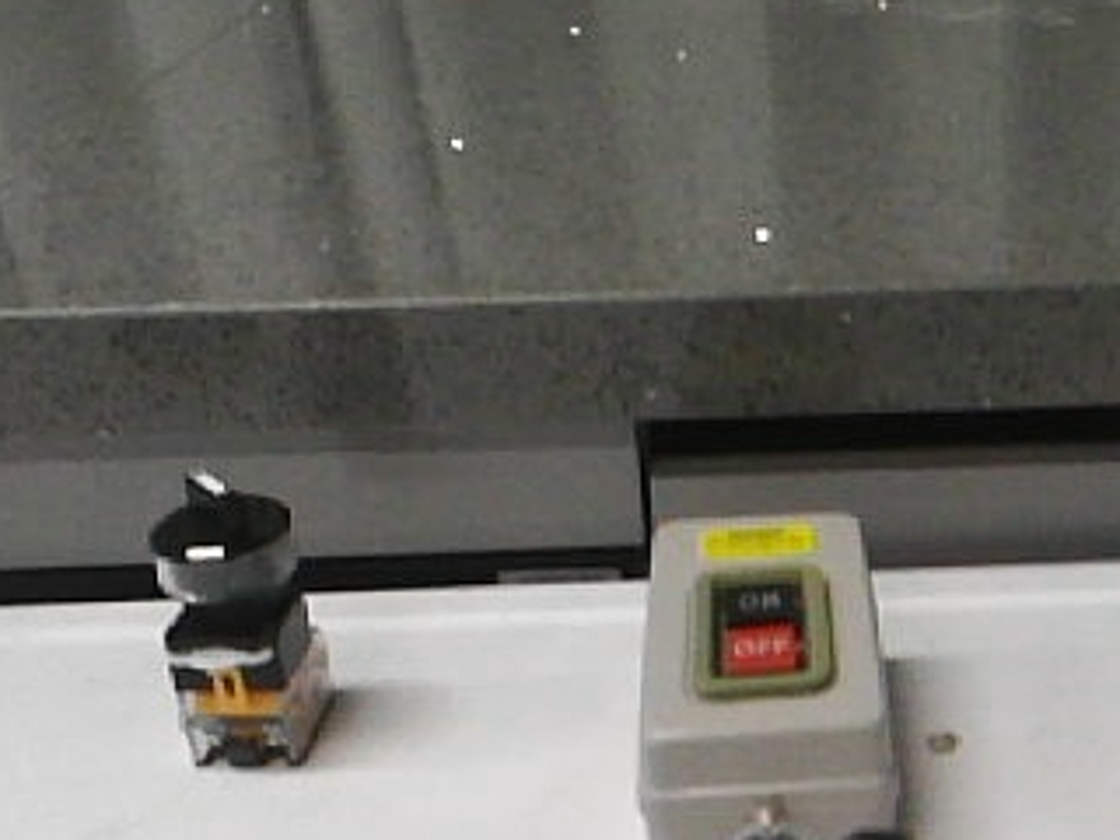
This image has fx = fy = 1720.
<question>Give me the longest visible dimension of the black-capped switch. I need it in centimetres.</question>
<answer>7.5 cm</answer>
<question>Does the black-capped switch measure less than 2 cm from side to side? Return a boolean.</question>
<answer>false</answer>
